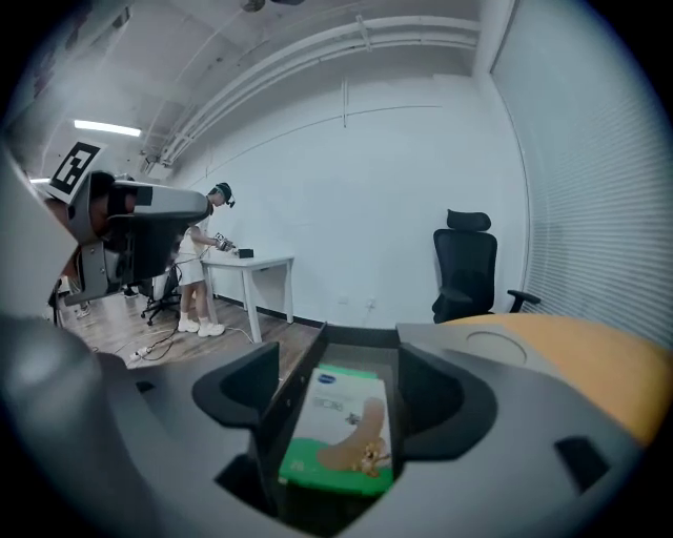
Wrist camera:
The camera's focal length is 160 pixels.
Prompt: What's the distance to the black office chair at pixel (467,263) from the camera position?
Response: 0.87 m.

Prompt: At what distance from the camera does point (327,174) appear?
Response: 1.30 m.

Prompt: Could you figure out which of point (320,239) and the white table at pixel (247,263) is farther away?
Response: Point (320,239).

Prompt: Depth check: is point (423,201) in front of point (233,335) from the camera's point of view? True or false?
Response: True.

